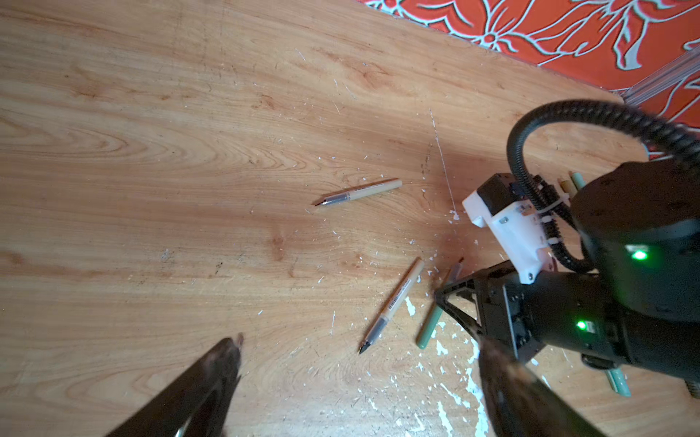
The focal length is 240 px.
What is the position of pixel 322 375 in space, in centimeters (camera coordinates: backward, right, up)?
(-24.5, -3.3, -15.4)

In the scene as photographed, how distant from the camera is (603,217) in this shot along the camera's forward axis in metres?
0.137

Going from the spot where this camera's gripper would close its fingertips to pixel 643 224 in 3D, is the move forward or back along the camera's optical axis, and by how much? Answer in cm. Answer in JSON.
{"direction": "forward", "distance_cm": 2.7}

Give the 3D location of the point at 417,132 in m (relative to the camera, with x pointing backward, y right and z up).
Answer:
(-0.385, 0.097, 0.113)

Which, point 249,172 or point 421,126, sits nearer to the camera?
point 249,172

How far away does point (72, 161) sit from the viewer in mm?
242

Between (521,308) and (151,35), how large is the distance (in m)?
0.497

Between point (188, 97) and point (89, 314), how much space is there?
23.0 cm

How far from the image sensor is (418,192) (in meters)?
0.349

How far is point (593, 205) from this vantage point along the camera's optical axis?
0.146 metres

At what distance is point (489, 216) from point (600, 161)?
47.1cm

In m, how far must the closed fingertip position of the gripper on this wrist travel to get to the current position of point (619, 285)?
0.155

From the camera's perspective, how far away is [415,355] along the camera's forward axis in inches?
10.87

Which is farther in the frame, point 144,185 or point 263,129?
point 263,129

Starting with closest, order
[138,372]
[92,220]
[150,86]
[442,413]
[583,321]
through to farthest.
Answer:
[583,321] < [138,372] < [92,220] < [442,413] < [150,86]

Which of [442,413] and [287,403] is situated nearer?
[287,403]

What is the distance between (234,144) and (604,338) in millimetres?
372

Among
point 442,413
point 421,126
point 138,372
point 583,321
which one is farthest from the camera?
point 421,126

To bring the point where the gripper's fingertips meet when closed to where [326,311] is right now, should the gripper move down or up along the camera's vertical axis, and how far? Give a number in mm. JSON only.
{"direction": "down", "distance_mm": 51}

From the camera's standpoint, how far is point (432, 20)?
501 millimetres

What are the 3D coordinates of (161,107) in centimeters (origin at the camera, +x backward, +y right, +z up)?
(-28.3, -22.5, 11.0)

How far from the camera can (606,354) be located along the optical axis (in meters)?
0.169

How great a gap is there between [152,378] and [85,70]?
31.3 cm

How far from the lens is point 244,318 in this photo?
241 mm

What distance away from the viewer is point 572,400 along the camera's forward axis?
12.32 inches

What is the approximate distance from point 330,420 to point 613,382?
1.275ft

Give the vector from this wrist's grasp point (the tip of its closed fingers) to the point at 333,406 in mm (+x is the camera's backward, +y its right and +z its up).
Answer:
(-145, -21, -128)
